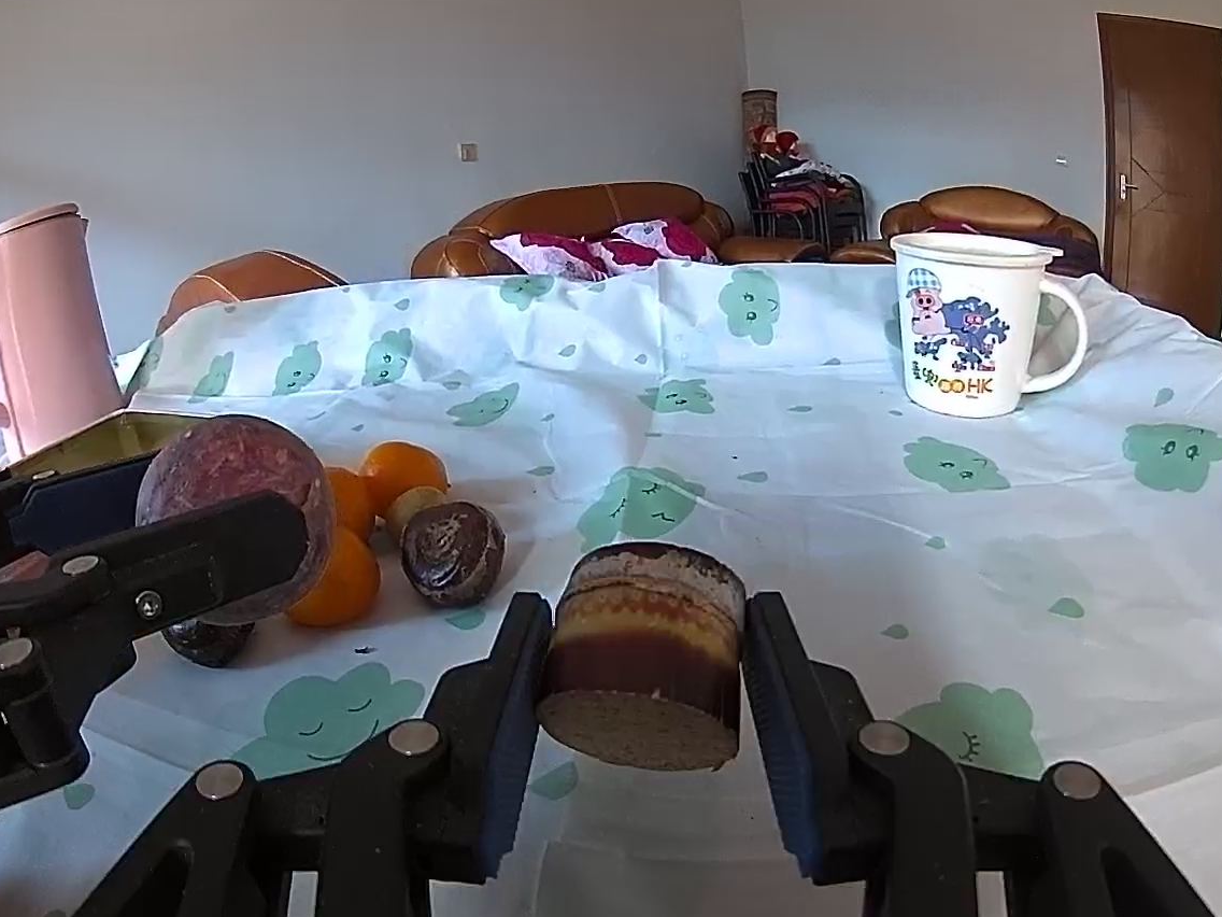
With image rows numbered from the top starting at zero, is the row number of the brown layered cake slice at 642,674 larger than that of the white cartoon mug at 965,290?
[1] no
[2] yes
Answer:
[2]
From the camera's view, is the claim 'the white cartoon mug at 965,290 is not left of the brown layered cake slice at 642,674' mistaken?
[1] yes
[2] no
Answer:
[2]
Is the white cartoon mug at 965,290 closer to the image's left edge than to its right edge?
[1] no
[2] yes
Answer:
[1]
